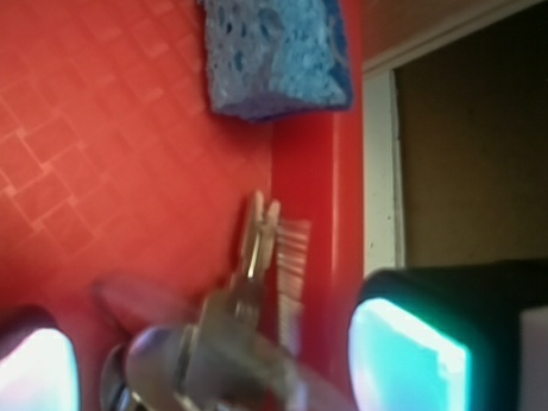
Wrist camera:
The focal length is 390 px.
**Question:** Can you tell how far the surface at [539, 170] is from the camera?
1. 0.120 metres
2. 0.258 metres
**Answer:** 1.

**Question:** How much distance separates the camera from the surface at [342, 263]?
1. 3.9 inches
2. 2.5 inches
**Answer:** 1.

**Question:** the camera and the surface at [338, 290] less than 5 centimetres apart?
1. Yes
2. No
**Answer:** 2.

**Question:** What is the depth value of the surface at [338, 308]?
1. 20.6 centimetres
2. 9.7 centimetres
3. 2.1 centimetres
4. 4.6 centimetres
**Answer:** 2.

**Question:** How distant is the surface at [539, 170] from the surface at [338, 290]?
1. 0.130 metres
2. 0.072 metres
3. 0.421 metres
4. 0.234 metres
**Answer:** 2.

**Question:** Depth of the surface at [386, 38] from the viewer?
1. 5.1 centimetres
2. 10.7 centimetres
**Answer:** 2.

